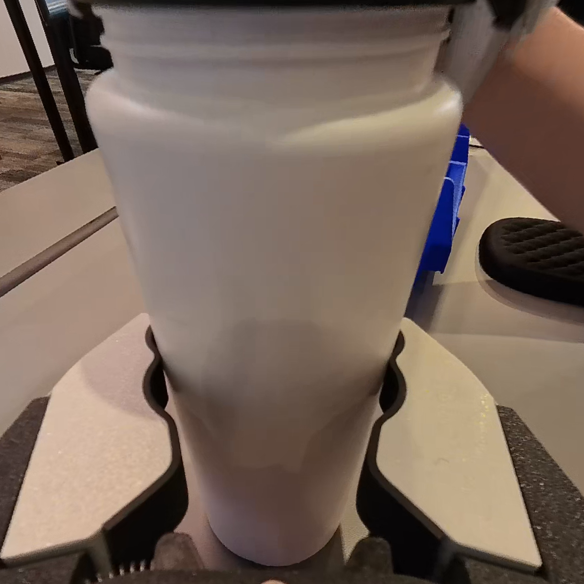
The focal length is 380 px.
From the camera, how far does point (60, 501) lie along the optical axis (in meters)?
0.06

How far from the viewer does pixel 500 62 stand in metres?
0.23

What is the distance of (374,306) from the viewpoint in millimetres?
78

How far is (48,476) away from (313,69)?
7.9cm

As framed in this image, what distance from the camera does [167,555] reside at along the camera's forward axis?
52 millimetres

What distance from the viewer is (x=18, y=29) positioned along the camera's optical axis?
59.75 inches

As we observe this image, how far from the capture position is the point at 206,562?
0.518 feet

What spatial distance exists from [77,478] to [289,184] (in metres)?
0.06

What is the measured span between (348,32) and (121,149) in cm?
3.7

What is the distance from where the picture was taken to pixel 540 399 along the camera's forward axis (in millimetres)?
248

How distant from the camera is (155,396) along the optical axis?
95 mm

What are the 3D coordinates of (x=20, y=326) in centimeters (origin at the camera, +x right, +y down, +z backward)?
(-21.1, 2.9, -28.3)

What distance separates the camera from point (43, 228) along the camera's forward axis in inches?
16.05

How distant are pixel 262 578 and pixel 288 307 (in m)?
0.04

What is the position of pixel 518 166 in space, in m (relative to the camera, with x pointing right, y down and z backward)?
(0.150, -0.080, -0.274)

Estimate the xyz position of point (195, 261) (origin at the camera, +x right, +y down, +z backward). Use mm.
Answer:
(-17, -5, -67)
